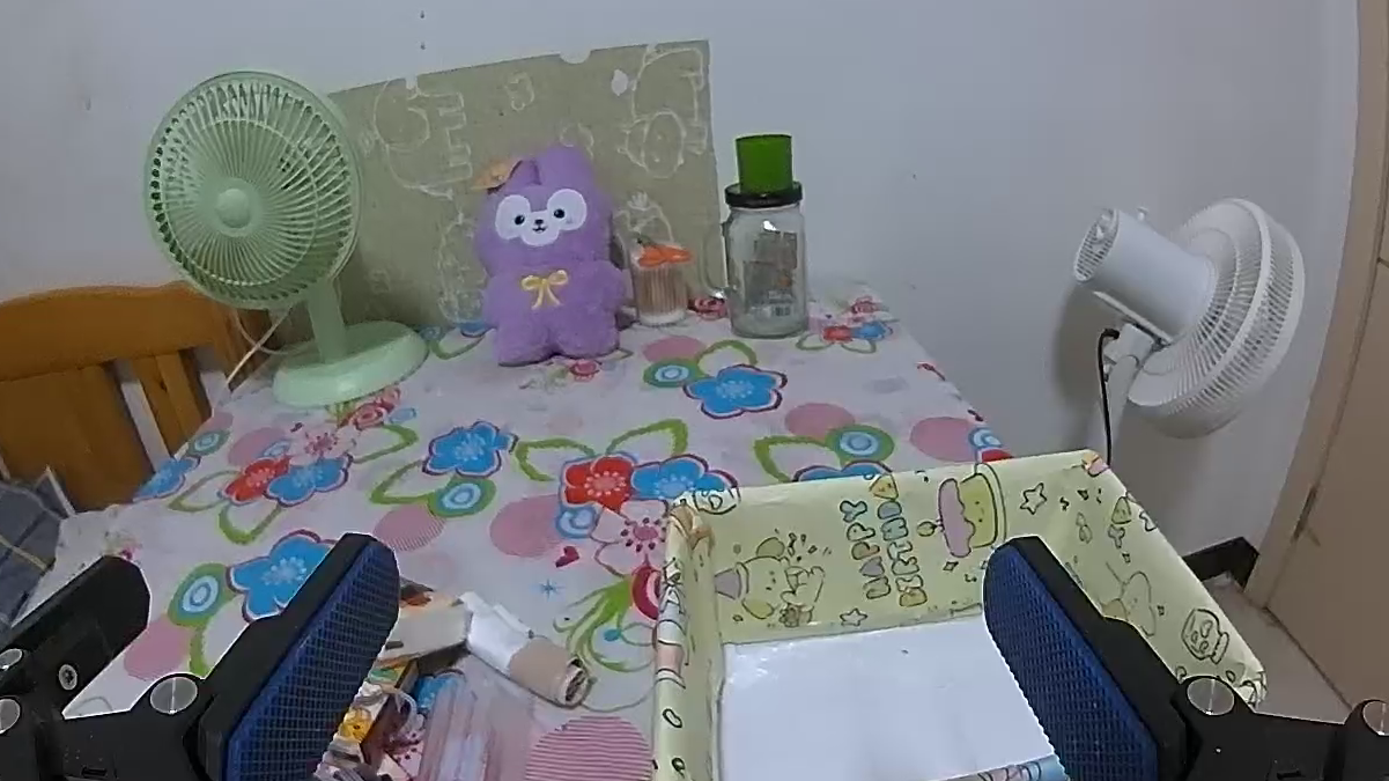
To get the white floor fan at column 1199, row 317 more centred, should the arm rotate the camera a bit right? yes
Which of the purple plush toy or the green desk fan at column 257, row 219 would come nearer the other if slid rightward in the camera's view? the green desk fan
After the wrist spins the camera 180 degrees about its viewing axis, where does the yellow cartoon-print box at column 928, row 577 appear, left or right? left
Tap the green desk fan at column 257, row 219 on its right side, camera view. Does the green desk fan at column 257, row 219 end up farther or closer, relative to the purple plush toy? farther
Should the operator aim the camera further left or right to push the white floor fan at column 1199, row 317 out of the frame sooner? left
Would cropping away the right half of the photo leave the part of the yellow cartoon-print box at column 928, row 577 in it? no
